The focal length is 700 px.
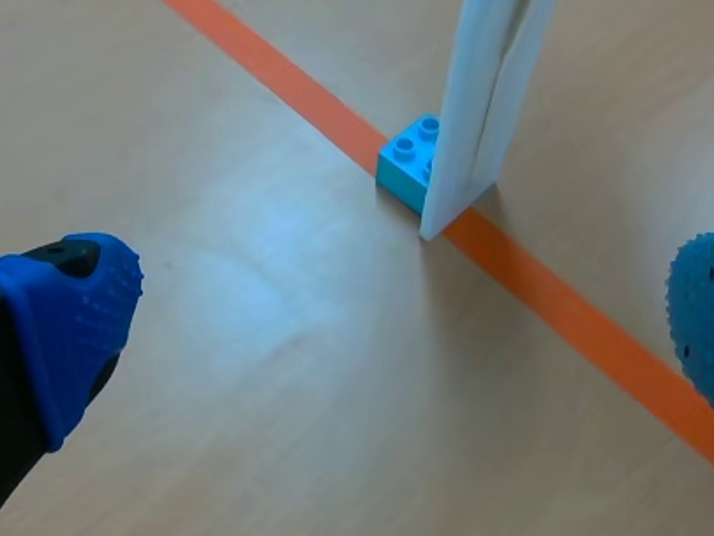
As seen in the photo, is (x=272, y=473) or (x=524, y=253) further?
(x=524, y=253)

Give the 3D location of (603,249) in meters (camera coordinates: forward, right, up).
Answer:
(0.279, 0.099, 0.008)

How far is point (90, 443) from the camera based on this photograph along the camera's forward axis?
0.232 metres

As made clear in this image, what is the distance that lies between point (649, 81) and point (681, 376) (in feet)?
0.479

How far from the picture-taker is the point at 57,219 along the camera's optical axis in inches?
10.66

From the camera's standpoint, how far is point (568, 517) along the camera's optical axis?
0.231 meters

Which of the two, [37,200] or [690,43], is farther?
[690,43]

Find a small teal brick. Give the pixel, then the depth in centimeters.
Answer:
(409, 163), 27.2 centimeters

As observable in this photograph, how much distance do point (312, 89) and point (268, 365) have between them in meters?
0.131

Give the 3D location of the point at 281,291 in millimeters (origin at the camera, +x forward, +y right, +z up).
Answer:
(262, -29, -9)

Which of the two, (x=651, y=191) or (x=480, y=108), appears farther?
(x=651, y=191)

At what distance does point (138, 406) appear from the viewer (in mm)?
239

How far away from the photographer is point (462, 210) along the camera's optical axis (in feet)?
0.925

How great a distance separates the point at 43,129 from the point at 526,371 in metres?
0.221

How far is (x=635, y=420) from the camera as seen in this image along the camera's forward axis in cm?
24.7

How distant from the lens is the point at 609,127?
309 millimetres

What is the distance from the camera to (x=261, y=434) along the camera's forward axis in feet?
0.779

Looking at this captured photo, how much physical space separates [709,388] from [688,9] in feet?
1.030
